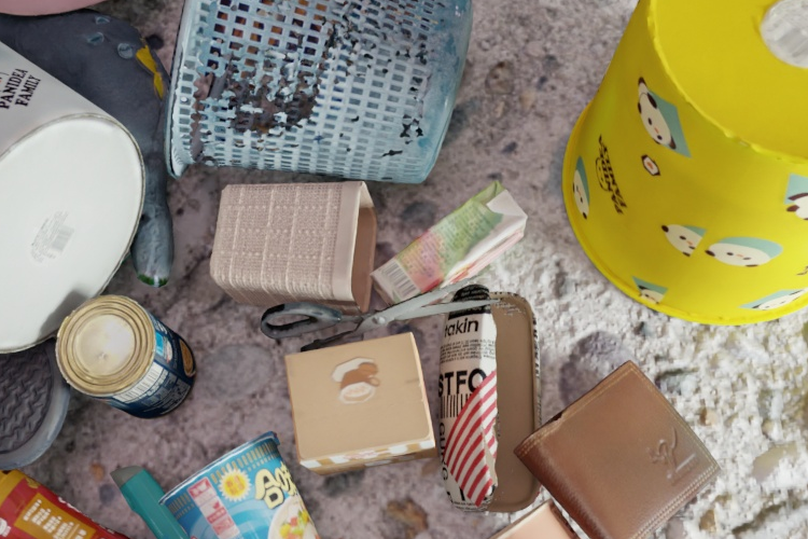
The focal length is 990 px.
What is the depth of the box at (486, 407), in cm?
72.2
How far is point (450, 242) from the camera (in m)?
0.736
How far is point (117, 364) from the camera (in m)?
0.708
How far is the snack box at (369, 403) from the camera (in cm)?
71.3
